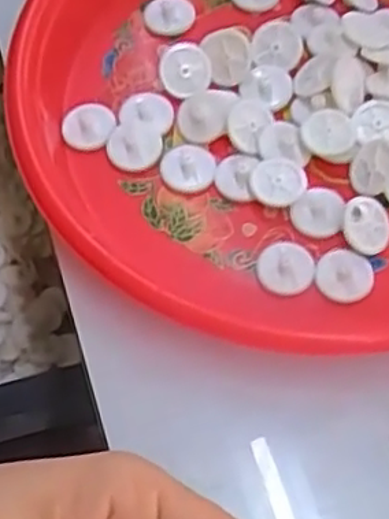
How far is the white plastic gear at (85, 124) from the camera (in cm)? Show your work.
Edge pixels: (61, 125), (116, 125)
Real size ≈ 2.3 cm
Apparent size = 116 - 61 = 55 px
Focal length ≈ 780 px
Depth = focal length × real size / apparent size = 780 × 2.3 / 55 = 32.6 cm
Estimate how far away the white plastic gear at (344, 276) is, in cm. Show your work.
Edge pixels: (314, 276), (374, 276)
Real size ≈ 2.3 cm
Apparent size = 374 - 314 = 60 px
Depth = focal length × real size / apparent size = 780 × 2.3 / 60 = 29.9 cm
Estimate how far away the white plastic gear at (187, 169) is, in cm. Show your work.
Edge pixels: (159, 169), (216, 169)
Real size ≈ 2.3 cm
Apparent size = 216 - 159 = 57 px
Depth = focal length × real size / apparent size = 780 × 2.3 / 57 = 31.5 cm
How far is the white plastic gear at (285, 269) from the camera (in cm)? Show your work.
Edge pixels: (256, 268), (315, 268)
Real size ≈ 2.3 cm
Apparent size = 315 - 256 = 59 px
Depth = focal length × real size / apparent size = 780 × 2.3 / 59 = 30.4 cm
